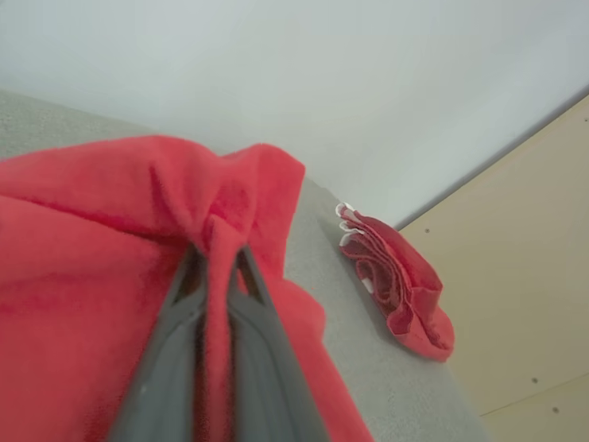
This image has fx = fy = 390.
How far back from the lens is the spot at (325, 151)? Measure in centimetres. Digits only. 77.1
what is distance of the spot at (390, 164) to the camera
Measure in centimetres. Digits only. 92.8
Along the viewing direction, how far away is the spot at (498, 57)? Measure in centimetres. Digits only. 79.9
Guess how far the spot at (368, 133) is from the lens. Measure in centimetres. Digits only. 79.6
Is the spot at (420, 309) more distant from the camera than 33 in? No.
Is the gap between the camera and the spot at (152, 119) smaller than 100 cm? Yes.
